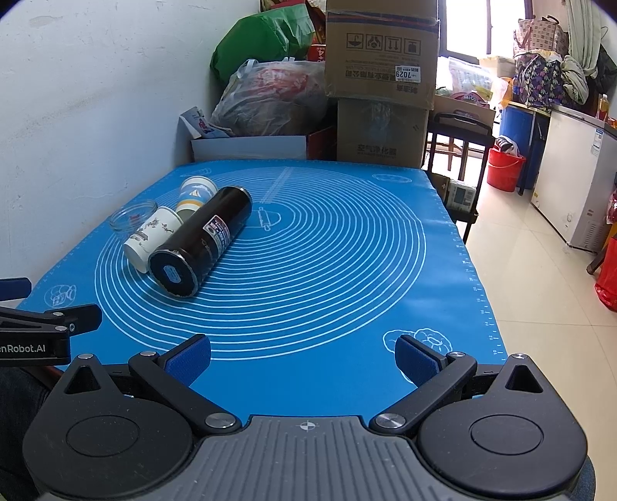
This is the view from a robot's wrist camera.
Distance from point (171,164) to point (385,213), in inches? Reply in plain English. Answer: Measured in 3D, the distance from point (385,213) to point (171,164) is 24.7in.
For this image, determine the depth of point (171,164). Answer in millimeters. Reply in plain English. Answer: The estimated depth of point (171,164) from the camera is 731mm.
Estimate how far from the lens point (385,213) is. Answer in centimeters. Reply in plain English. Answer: Measured from the camera, point (385,213) is 48.1cm away.
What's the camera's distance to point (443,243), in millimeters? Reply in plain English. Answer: The range from the camera to point (443,243) is 403mm.
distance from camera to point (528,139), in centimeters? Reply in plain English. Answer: Point (528,139) is at a depth of 164.0cm.
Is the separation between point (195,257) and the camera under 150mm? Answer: Nope.
